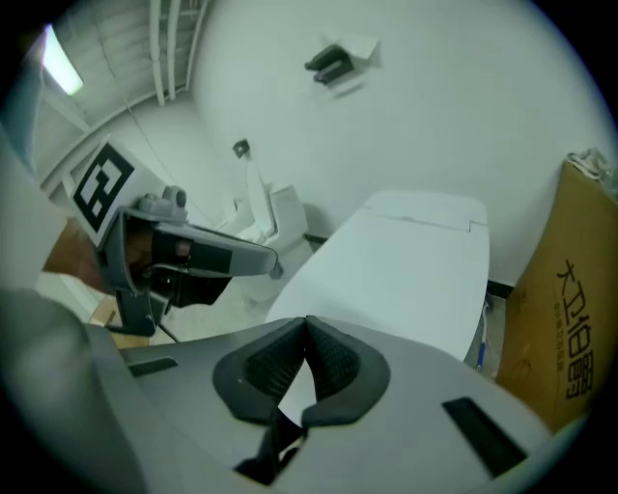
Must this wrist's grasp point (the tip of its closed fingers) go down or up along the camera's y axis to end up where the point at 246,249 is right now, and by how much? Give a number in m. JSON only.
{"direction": "up", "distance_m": 0.049}

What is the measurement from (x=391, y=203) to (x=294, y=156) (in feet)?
2.37

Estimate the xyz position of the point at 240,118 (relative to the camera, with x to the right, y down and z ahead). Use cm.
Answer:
(-57.9, -112.1, 99.6)

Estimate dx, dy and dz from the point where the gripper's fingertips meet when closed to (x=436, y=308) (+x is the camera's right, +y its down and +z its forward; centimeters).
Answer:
(22.4, 5.4, 7.7)

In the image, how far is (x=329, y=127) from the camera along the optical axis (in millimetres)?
604

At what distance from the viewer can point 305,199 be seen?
1076 mm

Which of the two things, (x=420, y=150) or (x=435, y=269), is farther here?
(x=420, y=150)

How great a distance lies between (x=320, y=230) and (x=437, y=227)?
0.90 meters

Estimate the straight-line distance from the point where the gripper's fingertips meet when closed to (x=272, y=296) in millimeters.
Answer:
949

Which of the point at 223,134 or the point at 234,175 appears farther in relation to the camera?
the point at 234,175

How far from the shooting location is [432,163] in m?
0.40

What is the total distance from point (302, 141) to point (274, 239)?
613 millimetres

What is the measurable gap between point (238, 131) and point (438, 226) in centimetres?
167.5

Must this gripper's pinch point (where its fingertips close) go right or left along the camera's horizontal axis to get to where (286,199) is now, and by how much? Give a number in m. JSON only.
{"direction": "left", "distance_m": 0.105}

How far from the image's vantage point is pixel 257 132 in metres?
0.99

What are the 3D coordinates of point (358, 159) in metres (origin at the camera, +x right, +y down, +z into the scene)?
(0.248, -0.400, 0.615)

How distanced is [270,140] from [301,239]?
781 millimetres

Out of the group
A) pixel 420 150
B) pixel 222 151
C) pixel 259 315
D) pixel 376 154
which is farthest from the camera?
pixel 222 151

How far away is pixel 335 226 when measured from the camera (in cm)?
101.6

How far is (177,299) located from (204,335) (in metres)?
1.15

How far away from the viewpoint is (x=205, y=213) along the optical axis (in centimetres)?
193.8

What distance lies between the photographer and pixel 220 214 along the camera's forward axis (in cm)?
204.6

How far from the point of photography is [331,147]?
0.67m

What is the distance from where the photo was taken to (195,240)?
0.08 metres

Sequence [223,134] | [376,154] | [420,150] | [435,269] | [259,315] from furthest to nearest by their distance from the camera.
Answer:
[223,134] → [259,315] → [376,154] → [420,150] → [435,269]

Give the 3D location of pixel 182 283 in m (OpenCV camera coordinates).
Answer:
(-0.136, 0.043, 0.130)

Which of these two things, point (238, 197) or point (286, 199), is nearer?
point (286, 199)
